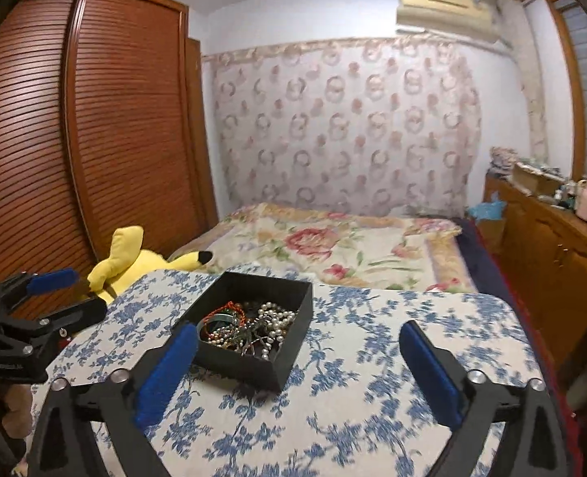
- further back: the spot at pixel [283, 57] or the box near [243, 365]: the spot at pixel [283, 57]
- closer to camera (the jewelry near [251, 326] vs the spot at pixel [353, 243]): the jewelry near [251, 326]
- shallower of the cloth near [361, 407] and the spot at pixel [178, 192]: the cloth near [361, 407]
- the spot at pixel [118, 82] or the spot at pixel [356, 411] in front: the spot at pixel [356, 411]
